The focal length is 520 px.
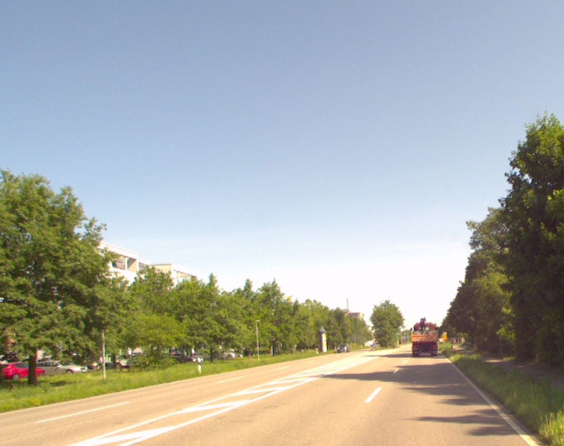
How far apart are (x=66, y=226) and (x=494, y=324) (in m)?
29.6

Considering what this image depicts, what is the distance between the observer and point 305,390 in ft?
54.0

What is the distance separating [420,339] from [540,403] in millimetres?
38864

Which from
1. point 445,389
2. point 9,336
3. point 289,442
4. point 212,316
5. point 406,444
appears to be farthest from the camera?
point 212,316

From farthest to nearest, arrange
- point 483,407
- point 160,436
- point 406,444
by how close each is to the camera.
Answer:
point 483,407, point 160,436, point 406,444

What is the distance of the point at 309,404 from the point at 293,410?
3.63ft

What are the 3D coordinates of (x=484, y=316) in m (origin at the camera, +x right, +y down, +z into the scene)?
(17.04, 7.40, 41.45)

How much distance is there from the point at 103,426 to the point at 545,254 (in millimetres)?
14709

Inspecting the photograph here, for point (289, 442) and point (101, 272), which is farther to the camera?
point (101, 272)

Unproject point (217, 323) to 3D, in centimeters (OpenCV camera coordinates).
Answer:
(-662, 1083, 5913)

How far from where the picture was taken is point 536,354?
84.7 ft

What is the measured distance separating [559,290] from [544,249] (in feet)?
6.50

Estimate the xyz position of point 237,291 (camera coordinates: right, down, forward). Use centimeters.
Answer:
(-574, 971, 7774)

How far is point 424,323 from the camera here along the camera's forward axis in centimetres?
4743

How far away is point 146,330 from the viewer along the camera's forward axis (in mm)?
47218

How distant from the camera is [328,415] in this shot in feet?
33.7

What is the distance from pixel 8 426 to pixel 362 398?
8041mm

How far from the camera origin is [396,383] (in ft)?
57.8

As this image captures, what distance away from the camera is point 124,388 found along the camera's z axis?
2412cm

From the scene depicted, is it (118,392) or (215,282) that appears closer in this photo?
(118,392)

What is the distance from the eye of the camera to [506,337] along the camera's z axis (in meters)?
35.9

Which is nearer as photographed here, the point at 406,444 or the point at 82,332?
the point at 406,444

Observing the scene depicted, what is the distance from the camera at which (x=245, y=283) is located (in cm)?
7816
